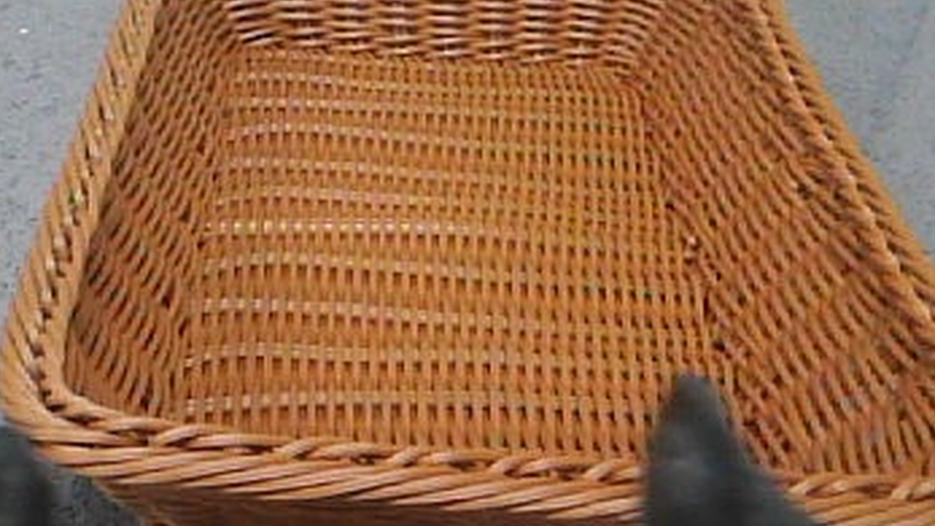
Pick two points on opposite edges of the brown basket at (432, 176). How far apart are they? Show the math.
Actual span ≈ 24.5 cm
Edge pixels: (41, 225), (917, 244)
Apparent span = √((917 − 41)² + (244 − 225)²) = 876 px
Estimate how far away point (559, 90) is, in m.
0.561
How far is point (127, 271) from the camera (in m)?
0.379
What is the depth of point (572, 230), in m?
0.473
